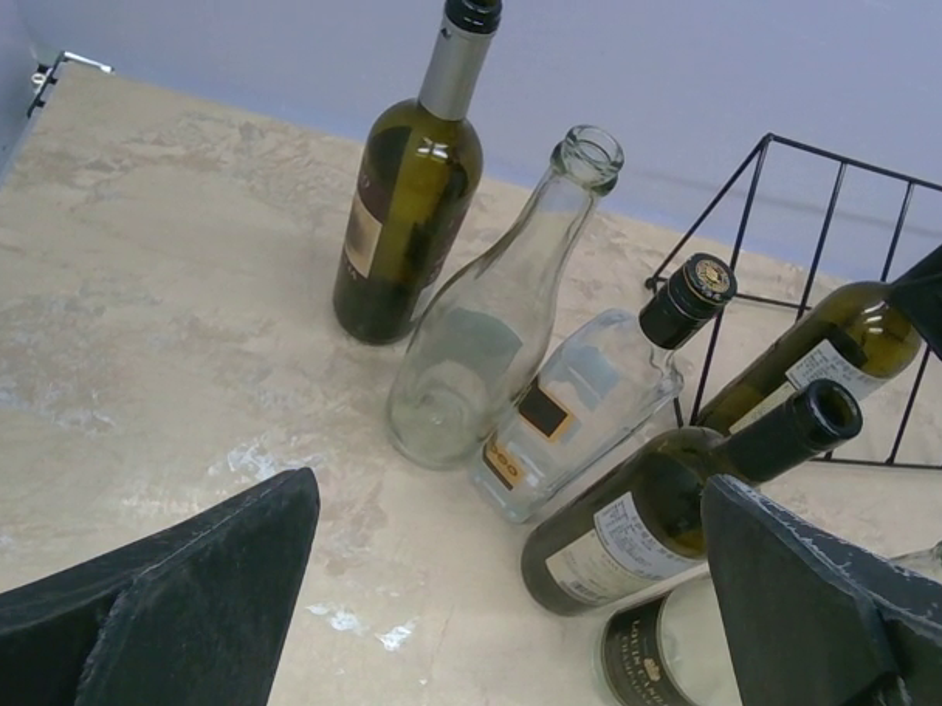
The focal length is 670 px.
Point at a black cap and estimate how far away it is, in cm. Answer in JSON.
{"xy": [699, 290], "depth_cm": 31.8}
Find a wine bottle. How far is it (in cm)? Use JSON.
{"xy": [622, 541], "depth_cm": 38.1}
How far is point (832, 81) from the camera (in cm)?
62.4
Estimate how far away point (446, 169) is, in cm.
40.7
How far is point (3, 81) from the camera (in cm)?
53.1
